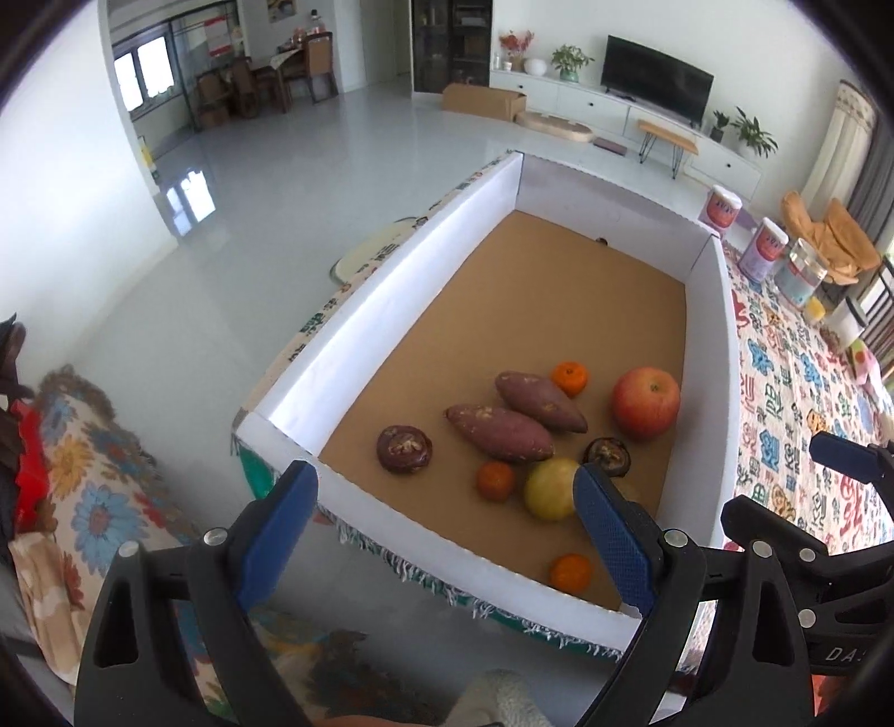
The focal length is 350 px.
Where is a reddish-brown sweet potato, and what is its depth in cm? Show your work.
Location: (507, 435)
Edge pixels: (448, 419), (553, 447)
Span in pixels = sqrt((553 - 448)^2 + (447 - 419)^2) = 109 px
Real span: about 8.6 cm
Depth = focal length * real span / span in pixels = 350 * 8.6 / 109 = 27.6 cm
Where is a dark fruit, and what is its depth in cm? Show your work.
Location: (402, 448)
Edge pixels: (376, 449), (432, 449)
Span in pixels = 432 - 376 = 56 px
Real span: about 4.4 cm
Depth = focal length * real span / span in pixels = 350 * 4.4 / 56 = 27.5 cm
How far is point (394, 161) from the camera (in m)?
1.727
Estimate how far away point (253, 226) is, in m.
1.408
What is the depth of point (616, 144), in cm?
202.6
